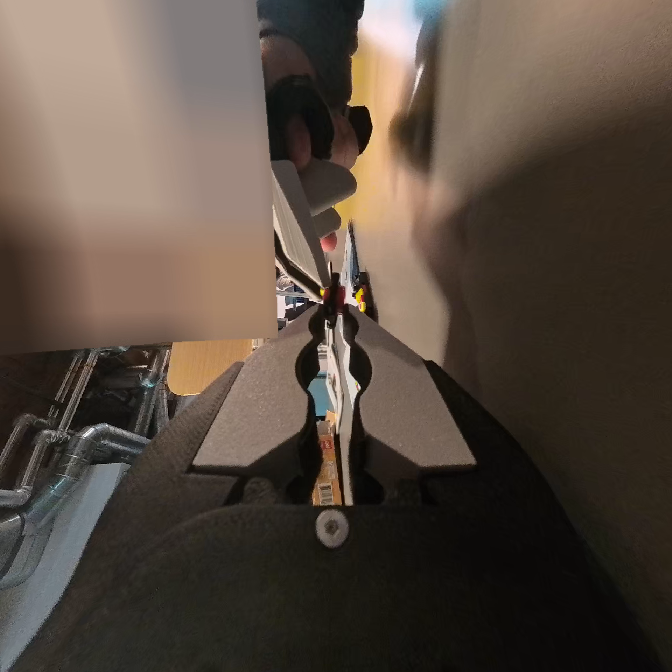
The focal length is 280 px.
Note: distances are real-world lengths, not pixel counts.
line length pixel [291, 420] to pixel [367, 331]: 5.0 cm.
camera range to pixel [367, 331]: 11.1 cm.
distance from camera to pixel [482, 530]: 5.0 cm.
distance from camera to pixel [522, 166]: 7.9 cm.
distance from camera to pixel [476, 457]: 6.6 cm.
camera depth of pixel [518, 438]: 8.1 cm.
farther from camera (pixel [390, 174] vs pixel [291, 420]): Pixel [390, 174].
